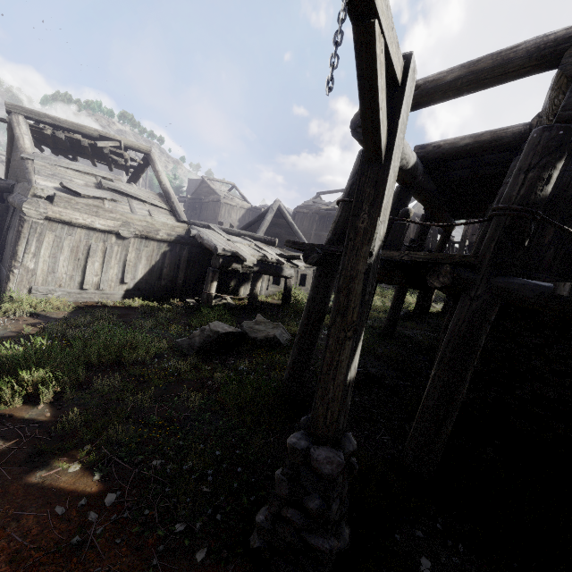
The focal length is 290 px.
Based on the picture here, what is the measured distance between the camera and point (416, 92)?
14.2 feet

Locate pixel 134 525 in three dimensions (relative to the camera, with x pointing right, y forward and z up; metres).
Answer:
(-1.55, 2.92, -2.45)

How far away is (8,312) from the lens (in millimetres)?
7410

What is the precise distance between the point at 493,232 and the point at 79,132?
15229 millimetres

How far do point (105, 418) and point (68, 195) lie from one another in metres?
8.11

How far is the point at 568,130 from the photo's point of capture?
323 cm

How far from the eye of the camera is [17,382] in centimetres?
485

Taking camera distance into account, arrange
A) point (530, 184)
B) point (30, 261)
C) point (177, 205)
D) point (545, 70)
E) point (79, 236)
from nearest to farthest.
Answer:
point (530, 184)
point (545, 70)
point (30, 261)
point (79, 236)
point (177, 205)

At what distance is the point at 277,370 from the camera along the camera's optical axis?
6832 mm

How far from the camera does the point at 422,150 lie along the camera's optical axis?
6422 millimetres

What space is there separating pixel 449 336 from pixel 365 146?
2.69 m

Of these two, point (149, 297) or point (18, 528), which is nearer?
point (18, 528)

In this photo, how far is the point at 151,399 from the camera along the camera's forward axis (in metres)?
4.93

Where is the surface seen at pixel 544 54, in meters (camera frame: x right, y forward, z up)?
(3.19, 3.53, 2.86)

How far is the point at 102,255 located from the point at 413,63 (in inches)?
414

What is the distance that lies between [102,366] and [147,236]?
6206 millimetres

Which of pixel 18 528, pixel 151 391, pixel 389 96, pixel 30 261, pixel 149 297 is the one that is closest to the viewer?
pixel 389 96

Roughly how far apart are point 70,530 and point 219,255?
8.54 metres

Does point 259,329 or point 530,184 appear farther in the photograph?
point 259,329

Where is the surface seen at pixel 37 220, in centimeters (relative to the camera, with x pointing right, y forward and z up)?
(-728, 836, 192)

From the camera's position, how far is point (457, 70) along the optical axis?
4047mm

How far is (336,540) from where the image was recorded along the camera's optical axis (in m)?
2.60

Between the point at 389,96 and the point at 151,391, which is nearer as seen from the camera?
the point at 389,96
